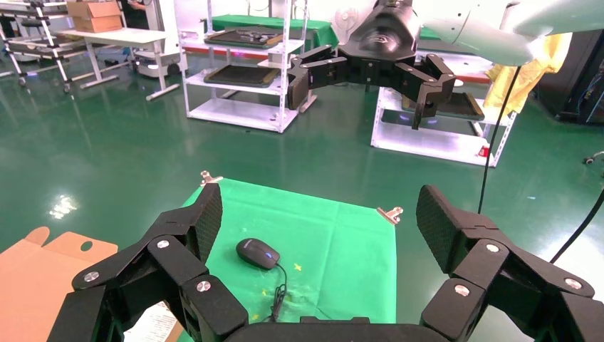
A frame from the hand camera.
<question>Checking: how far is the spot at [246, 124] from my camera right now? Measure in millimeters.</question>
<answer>~2915mm</answer>
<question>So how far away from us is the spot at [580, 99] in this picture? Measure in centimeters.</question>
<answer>~311.2cm</answer>
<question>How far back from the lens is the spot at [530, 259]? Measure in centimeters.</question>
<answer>~10.2cm</answer>
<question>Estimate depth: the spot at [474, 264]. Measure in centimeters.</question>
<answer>~9.6cm</answer>
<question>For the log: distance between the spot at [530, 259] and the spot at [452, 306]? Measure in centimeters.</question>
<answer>~4.4cm</answer>
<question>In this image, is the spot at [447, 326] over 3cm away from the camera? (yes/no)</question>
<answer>yes</answer>
